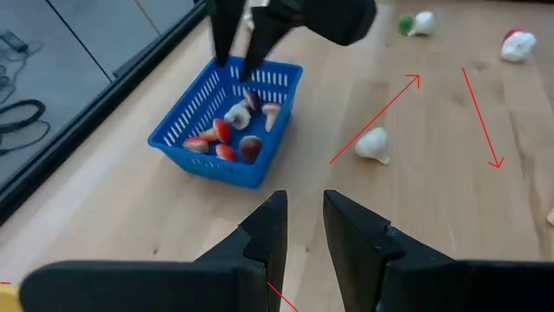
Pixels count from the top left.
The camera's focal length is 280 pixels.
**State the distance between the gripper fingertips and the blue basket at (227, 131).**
21.8 centimeters

